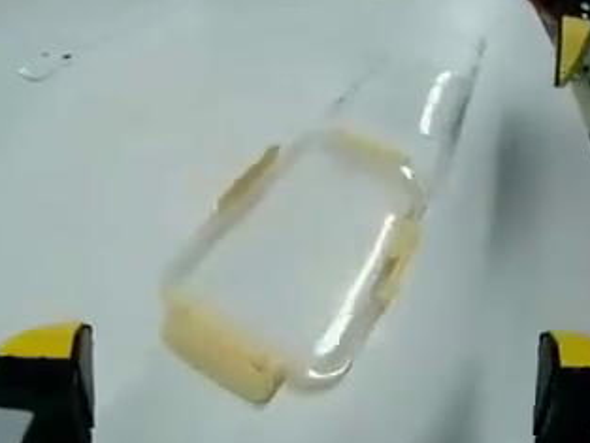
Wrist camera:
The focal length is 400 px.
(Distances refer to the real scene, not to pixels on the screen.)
As the crow flies, pixel (398,17) to pixel (189,389) is 578 mm.
Pixel (557,410) and pixel (127,419) sit about 172 mm from each other.
A string stretched from pixel (560,131) to pixel (357,161) would measure 261 mm.
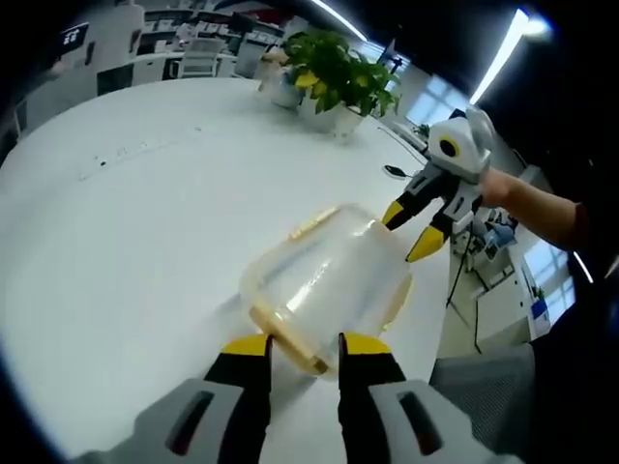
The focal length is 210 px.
As the crow flies, pixel (307,139) to pixel (320,155) is 75 mm.
Pixel (216,265) and pixel (425,106) sit about 5752 mm from each other.
A string stretched from pixel (340,149) to pixel (155,106) would measure 550 mm.
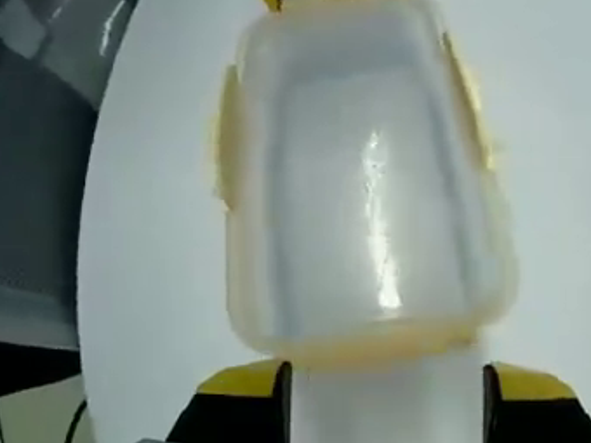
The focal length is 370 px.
As the crow flies, pixel (414,297) to pixel (456,405) is 64 mm.
Pixel (470,323) and pixel (106,105) sit about 340 mm from each other.
A string stretched from pixel (115,367) to pixel (136,167) would measure 145 mm.
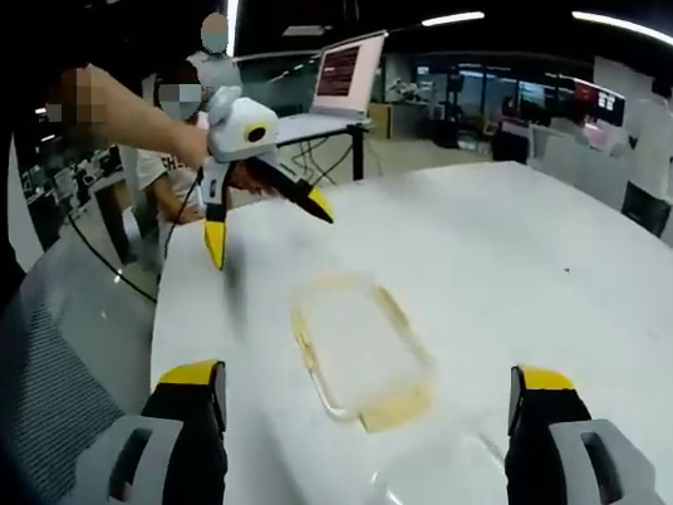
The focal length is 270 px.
As the crow flies, pixel (338,62) to pixel (309,248) is 608 mm.
Pixel (570,253) and pixel (363,363) sit about 431 mm from each other.
A string stretched from pixel (373,398) to pixel (397,116) would measure 5283 mm.
